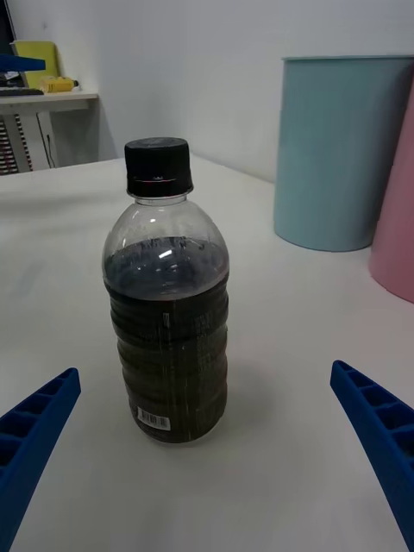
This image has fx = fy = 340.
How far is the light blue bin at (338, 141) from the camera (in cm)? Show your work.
Actual span ≈ 21.7 cm
Opposite edges: (336, 250), (349, 58)
Span in the image = √((349 - 336)² + (250 - 58)²) = 192 px
Depth = focal length · actual span / span in the image = 340 · 21.7 / 192 = 38.4 cm
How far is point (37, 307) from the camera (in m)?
0.355
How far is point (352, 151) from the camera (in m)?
0.382
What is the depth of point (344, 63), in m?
0.338
